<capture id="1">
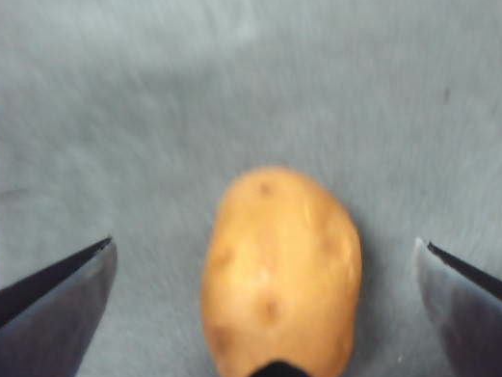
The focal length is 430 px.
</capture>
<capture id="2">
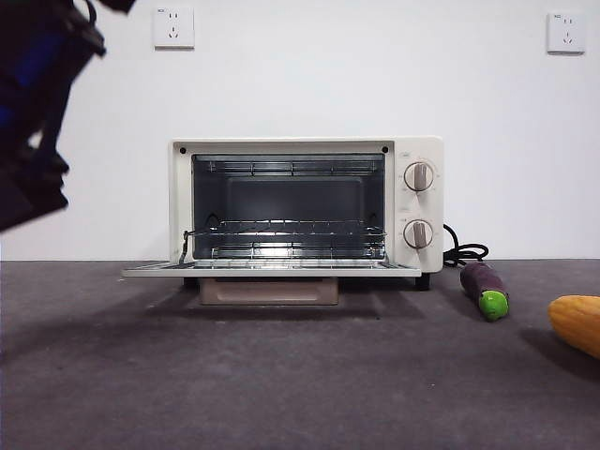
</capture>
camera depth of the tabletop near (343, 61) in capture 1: 260mm
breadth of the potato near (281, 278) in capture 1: 61mm
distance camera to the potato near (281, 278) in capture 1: 151mm
